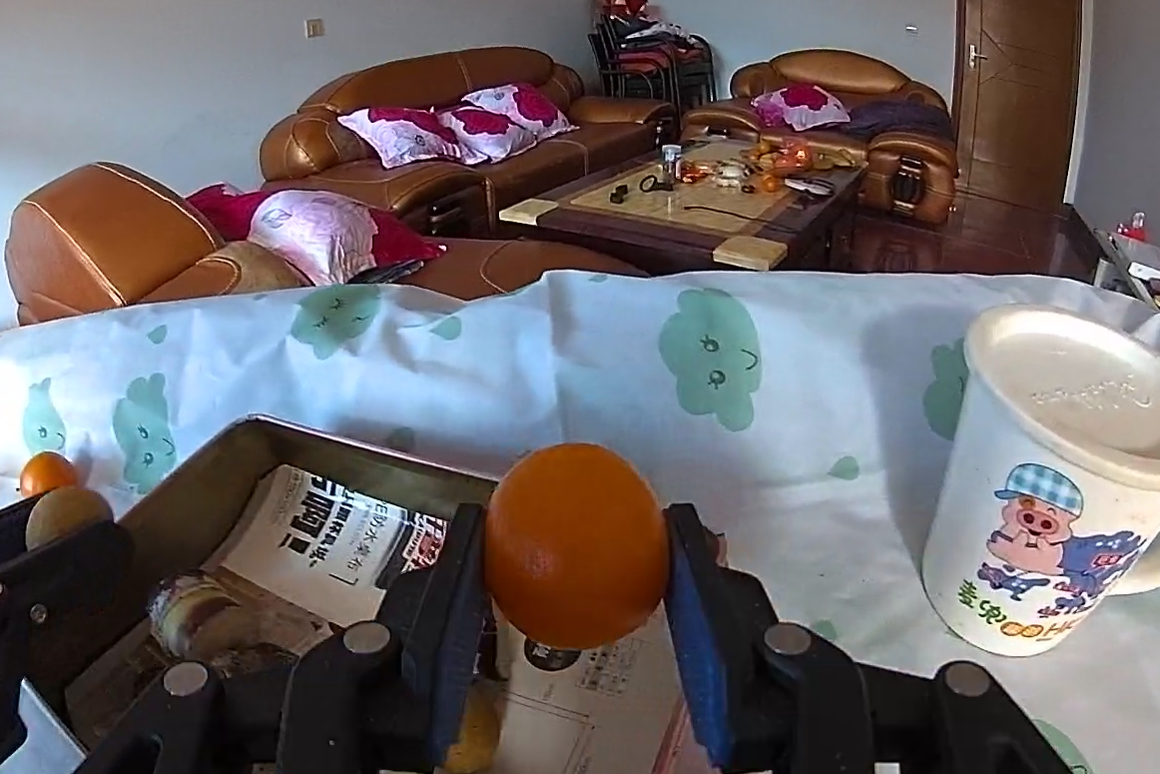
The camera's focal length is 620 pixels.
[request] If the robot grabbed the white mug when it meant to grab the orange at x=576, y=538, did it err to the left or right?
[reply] right
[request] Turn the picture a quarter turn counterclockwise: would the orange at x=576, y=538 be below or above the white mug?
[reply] below
